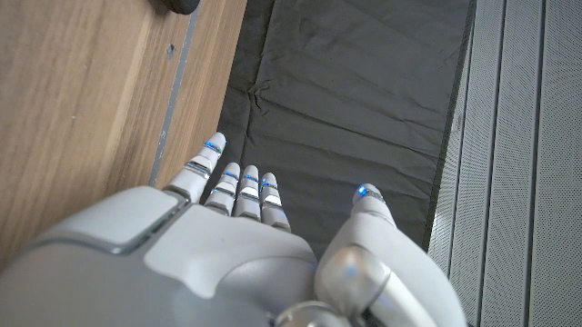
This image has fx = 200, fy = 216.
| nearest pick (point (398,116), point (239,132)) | Point (239,132) |
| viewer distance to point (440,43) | 78.3 centimetres |
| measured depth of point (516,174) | 111.2 centimetres |
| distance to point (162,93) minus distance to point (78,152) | 8.4 centimetres |
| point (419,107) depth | 76.9 centimetres |
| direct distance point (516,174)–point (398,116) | 94.5 centimetres |
